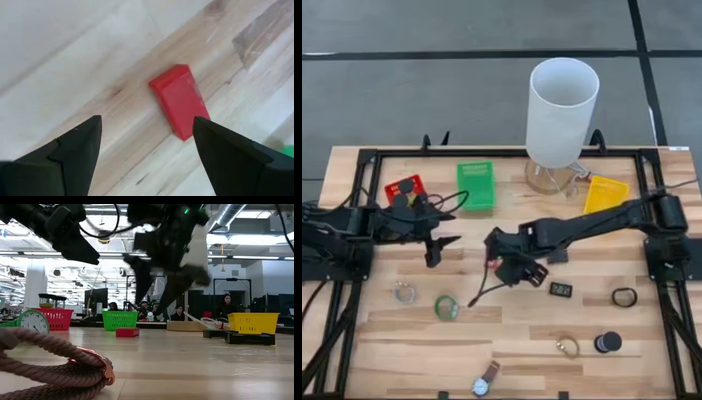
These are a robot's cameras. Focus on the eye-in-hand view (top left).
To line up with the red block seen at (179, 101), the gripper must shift right.
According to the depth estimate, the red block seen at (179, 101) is 163 mm from the camera.
